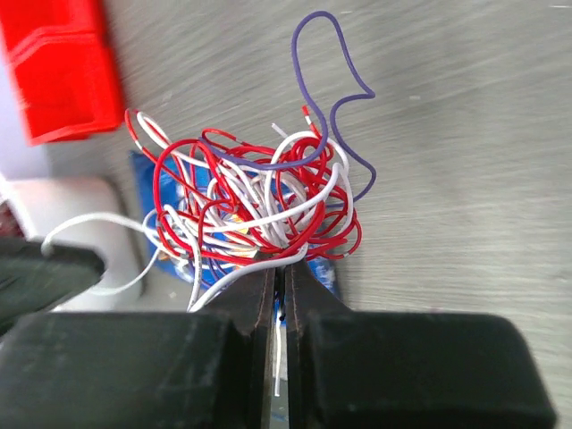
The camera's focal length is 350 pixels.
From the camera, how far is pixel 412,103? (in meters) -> 0.269 m
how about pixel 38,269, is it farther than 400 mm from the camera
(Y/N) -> N
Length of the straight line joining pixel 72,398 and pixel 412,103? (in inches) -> 11.2 in
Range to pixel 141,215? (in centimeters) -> 54.1 cm
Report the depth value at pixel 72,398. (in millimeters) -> 30 mm
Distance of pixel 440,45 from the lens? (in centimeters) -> 24.8 cm
